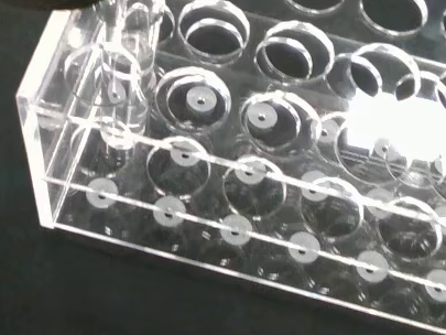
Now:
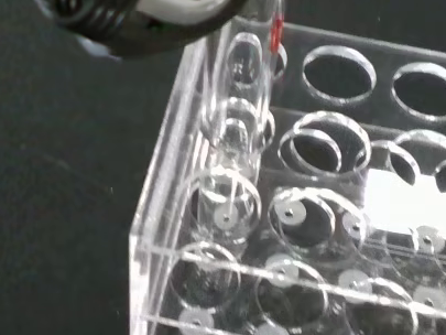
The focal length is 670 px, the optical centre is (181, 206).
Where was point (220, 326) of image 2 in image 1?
[124, 195]
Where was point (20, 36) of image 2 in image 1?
out of view
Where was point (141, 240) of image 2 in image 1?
[26, 98]
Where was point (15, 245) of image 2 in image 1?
out of view
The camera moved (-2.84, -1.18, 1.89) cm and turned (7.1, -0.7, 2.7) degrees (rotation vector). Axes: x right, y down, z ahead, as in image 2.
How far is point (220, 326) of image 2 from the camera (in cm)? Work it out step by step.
Match in image 1: (124, 195)
Lens distortion: small
With the camera's turn undone = (124, 195) rotated by (-7.1, 0.7, -2.7) degrees = (133, 281)
Disparity in x = 133 - 220 = -87 px
Pixels from centre = 133 - 181 = -48 px
Depth = (focal length * move right - pixels from centre * move ahead) / disparity = (670 * (-2.84) - (-48) * 1.89) / (-87) = (-1902.8 - (-90.72)) / (-87) = -1812.08 / (-87) = 20.8 cm
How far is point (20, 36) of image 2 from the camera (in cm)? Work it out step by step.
Match in image 1: out of view, so can't triangulate
Estimated depth ≈ 28.2 cm
